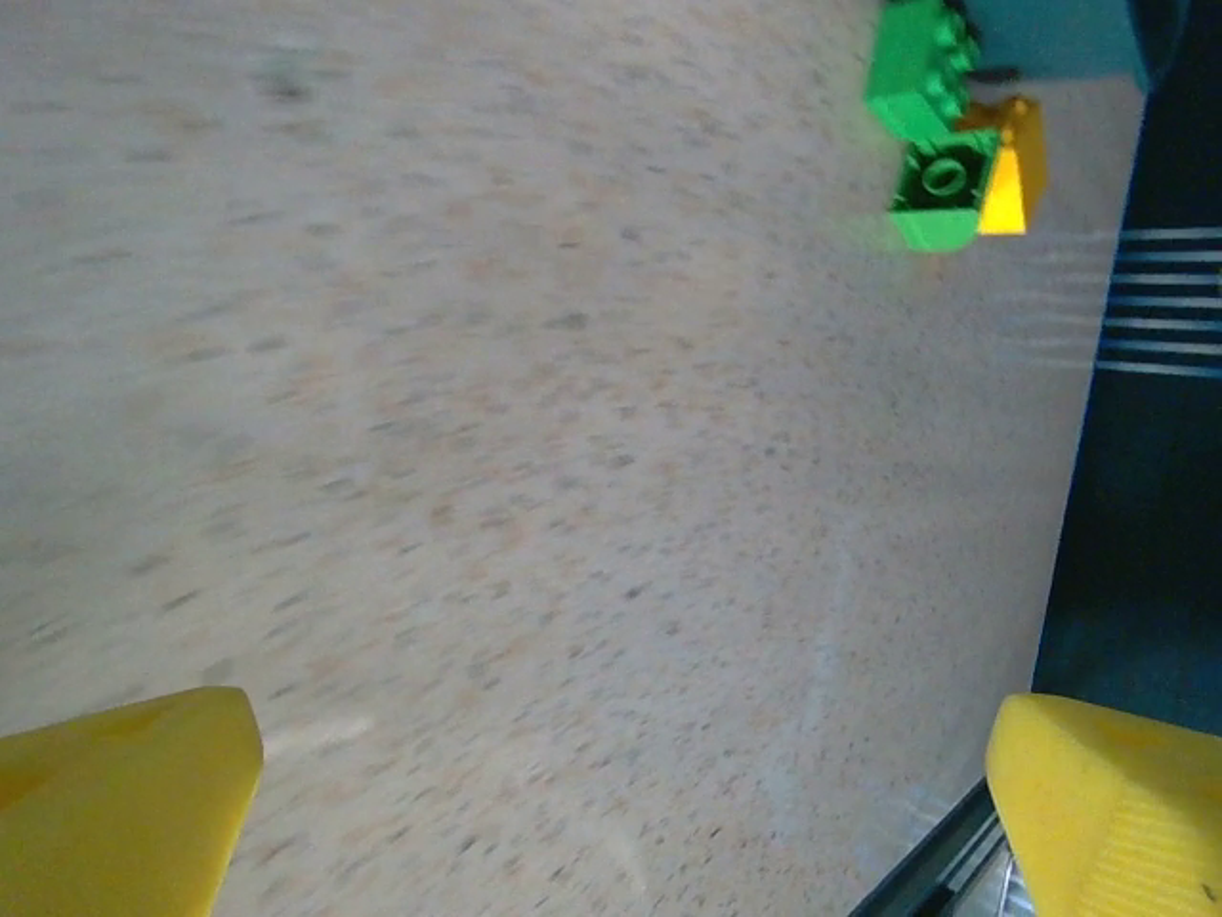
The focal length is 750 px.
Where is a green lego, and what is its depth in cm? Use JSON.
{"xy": [927, 52], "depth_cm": 23.1}
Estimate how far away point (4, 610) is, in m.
0.10
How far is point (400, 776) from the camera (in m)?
0.15
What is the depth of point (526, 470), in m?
0.16
